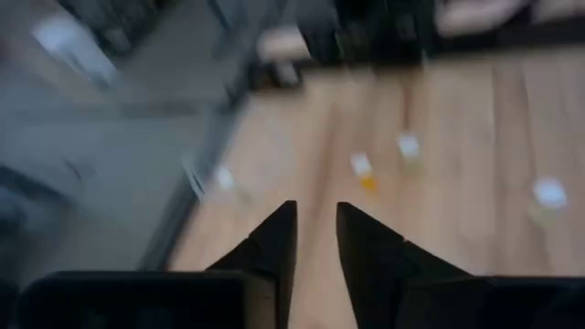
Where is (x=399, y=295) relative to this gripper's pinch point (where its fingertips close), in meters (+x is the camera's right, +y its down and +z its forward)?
(0.011, 0.006, -0.051)

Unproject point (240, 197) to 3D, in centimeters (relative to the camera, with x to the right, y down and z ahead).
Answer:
(-10.4, 5.9, 57.2)

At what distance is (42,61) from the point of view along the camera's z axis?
3464 millimetres

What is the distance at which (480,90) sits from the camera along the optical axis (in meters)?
0.523

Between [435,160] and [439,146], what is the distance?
0.093ft

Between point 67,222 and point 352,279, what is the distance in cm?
233.2

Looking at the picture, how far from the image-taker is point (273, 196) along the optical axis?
0.548 meters

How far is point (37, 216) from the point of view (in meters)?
2.014

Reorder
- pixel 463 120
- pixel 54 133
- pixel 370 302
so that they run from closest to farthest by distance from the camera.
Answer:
1. pixel 370 302
2. pixel 463 120
3. pixel 54 133

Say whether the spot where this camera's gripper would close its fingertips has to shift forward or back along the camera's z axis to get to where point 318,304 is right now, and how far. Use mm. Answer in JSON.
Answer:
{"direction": "forward", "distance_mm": 311}

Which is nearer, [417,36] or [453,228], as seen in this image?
[453,228]

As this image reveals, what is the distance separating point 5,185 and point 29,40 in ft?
7.950

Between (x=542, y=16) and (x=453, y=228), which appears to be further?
(x=542, y=16)

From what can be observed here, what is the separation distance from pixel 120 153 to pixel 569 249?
236.3 cm

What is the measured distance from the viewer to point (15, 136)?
8.915ft

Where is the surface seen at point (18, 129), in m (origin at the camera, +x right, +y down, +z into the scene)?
(-2.655, -0.364, 2.817)

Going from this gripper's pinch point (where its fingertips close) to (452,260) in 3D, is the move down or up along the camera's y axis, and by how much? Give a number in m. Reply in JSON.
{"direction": "down", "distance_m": 0.105}

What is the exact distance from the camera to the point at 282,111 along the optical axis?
0.671 metres

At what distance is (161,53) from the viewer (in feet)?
9.033

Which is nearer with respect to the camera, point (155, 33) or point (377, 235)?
point (377, 235)

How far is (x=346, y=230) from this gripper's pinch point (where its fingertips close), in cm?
2.1

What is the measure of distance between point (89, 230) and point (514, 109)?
209.1 cm

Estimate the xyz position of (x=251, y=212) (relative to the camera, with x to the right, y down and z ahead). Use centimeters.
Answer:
(-7.9, 8.3, 54.5)

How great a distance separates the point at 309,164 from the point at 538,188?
34.0cm

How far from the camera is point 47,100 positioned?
302.3 centimetres

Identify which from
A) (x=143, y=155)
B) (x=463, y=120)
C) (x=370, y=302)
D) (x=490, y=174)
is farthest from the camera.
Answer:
(x=143, y=155)

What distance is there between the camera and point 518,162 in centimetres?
43.2
